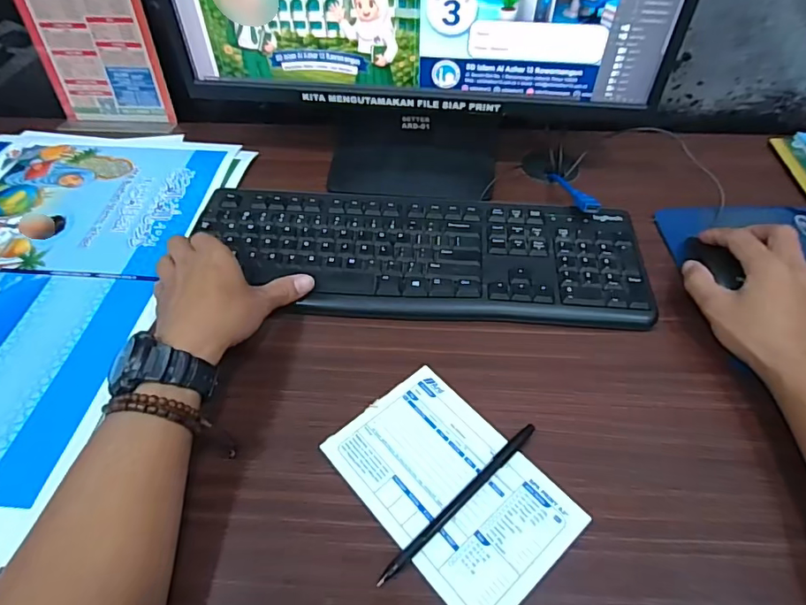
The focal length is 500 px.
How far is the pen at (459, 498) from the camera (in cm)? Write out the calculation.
Edge pixels: (534, 425), (376, 586)
Actual span across the line of sight ~ 15.4 cm
Span in the image = sqrt((534 - 376)**2 + (586 - 425)**2) = 226 px
Depth = focal length * actual span / span in the image = 500 * 15.4 / 226 = 34.1 cm
